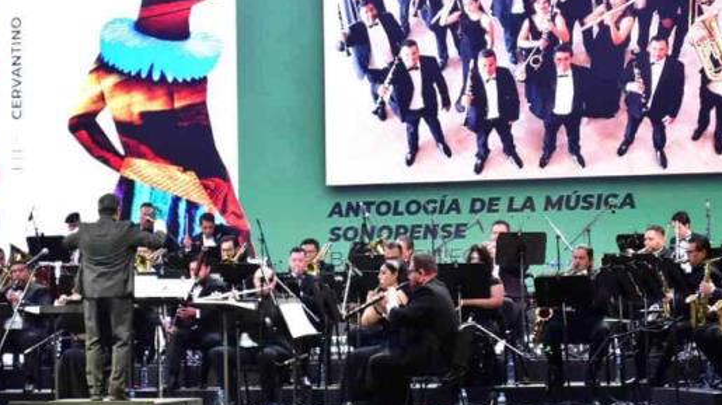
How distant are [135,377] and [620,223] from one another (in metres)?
5.76

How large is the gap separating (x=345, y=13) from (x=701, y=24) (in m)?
4.11

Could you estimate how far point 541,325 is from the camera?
51.4 ft

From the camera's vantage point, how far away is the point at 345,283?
47.8 ft

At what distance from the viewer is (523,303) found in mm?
16042

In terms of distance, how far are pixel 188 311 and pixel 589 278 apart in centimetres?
413

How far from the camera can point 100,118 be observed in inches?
761

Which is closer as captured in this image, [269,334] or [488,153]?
[269,334]

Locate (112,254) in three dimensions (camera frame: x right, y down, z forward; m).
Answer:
(-2.05, 0.43, 13.00)

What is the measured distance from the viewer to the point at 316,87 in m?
18.9

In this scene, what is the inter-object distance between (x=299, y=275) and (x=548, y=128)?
14.3 ft

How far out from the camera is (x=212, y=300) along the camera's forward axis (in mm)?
13067

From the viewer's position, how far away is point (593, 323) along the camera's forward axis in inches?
599

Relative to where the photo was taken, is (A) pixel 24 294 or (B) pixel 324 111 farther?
(B) pixel 324 111

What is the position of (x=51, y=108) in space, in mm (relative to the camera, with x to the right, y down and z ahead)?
(-3842, -1164, 19405)

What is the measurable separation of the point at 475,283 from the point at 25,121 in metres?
7.60

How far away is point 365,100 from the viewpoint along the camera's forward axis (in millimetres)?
18567

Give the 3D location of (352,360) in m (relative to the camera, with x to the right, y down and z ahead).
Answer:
(-0.08, 1.41, 14.03)

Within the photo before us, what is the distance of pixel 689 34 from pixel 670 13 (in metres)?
0.31

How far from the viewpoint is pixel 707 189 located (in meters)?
17.9

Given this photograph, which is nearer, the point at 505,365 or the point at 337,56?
the point at 505,365
